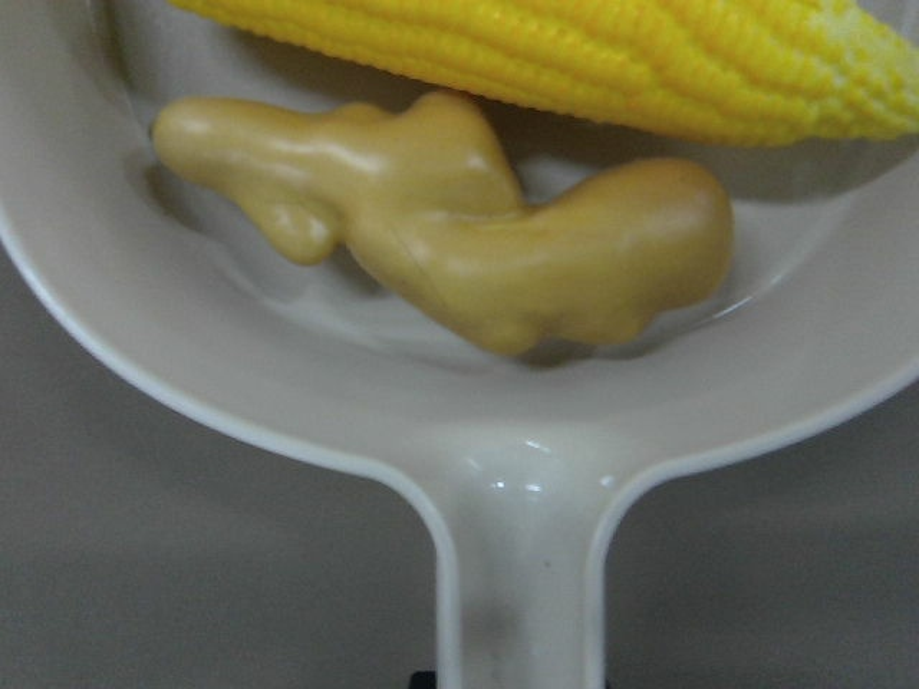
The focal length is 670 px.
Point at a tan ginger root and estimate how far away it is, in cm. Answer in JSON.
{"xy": [417, 187], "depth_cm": 14.8}
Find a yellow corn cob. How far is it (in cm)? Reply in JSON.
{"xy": [741, 72], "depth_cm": 13.7}
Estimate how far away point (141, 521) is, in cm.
19.1
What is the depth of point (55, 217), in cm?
14.5
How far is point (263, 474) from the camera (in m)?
0.192
